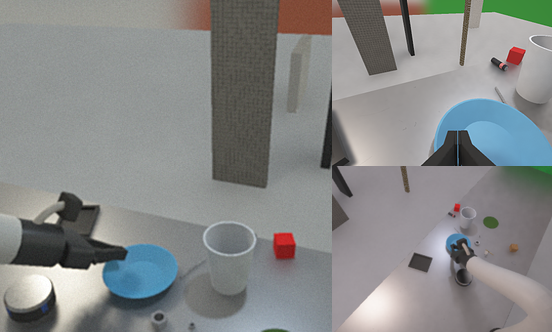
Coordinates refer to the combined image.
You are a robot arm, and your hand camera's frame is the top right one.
### Which is farther away in this picture, the plate at (502, 147) or the battery at (499, 64)?
(A) the battery
(B) the plate
(A)

### Which is farther away in this picture, the cup at (550, 66) or the block at (515, 55)?
(A) the block
(B) the cup
(A)

### Which is farther away in this picture, pixel (359, 124) or pixel (495, 83)?
(A) pixel (495, 83)
(B) pixel (359, 124)
(A)

### Which is farther away in this picture, pixel (480, 103) or pixel (488, 77)?
(A) pixel (480, 103)
(B) pixel (488, 77)
(B)

### Which is farther away in this picture, pixel (546, 80) or pixel (416, 65)?
(A) pixel (546, 80)
(B) pixel (416, 65)
(B)

### Distance of pixel (354, 154) from the lens?
(A) 16.4 centimetres
(B) 23.4 centimetres
(A)

